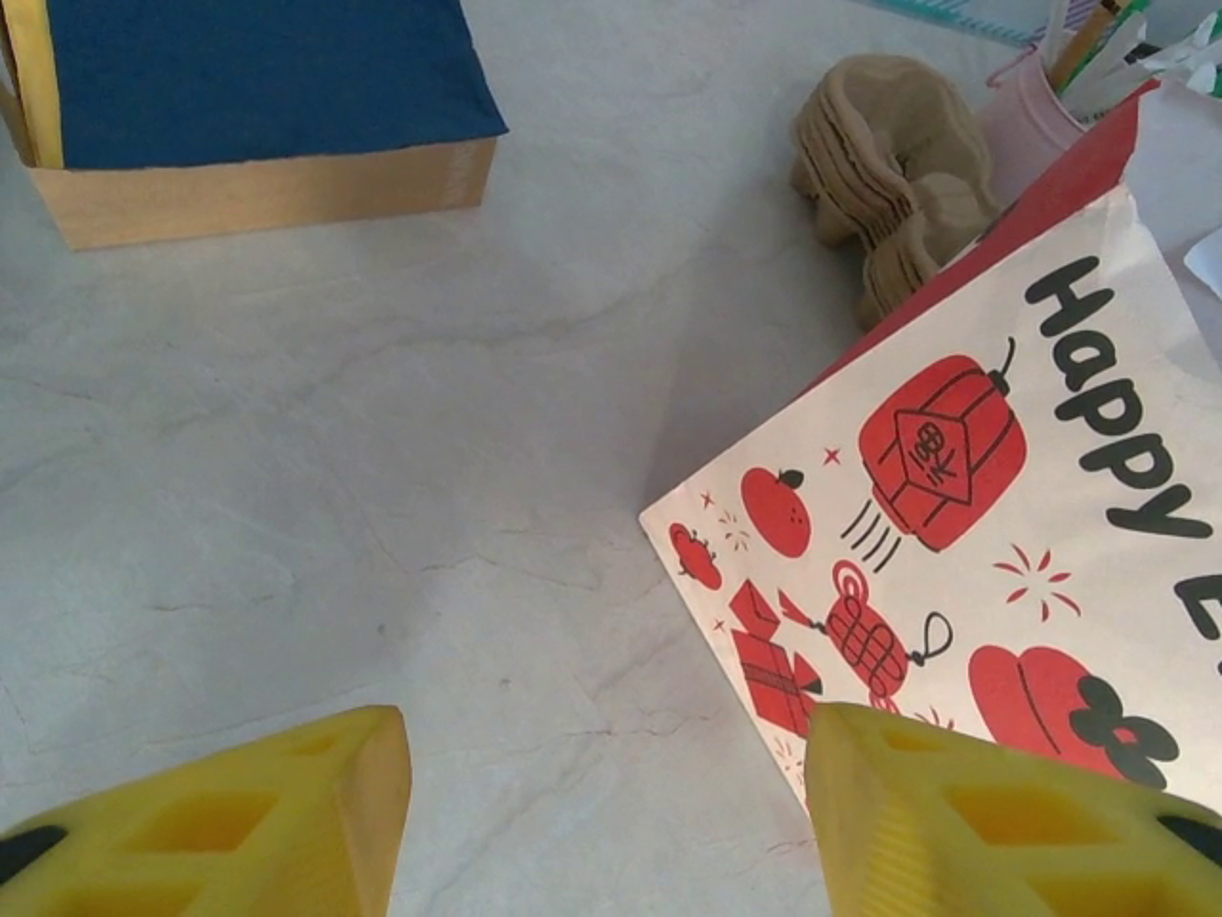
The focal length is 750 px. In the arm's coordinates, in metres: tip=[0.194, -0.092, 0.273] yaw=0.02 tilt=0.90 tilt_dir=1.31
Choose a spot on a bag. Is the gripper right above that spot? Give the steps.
Bag: at (965, 539)
Spot straight below the gripper: (404, 769)
Gap right in the picture ≈ 0.131 m
Gap up in the picture ≈ 0.057 m
Picture right, in the arm's axes = (cos(yaw), sin(yaw)) = (cos(0.02), sin(0.02)) = (1.000, 0.020)
Picture up, in the arm's axes = (-sin(yaw), cos(yaw)) = (-0.020, 1.000)
Move = gap right × picture right + gap up × picture up = 0.131 × (1.000, 0.020) + 0.057 × (-0.020, 1.000) = (0.130, 0.060) m
Goal = tip + move = (0.194, -0.092) + (0.130, 0.060) = (0.324, -0.032) m
Length of the move = √(0.130² + 0.060²) = 0.143 m
Lined up (within 0.02 m)? 0.143 ≥ 0.02, so no
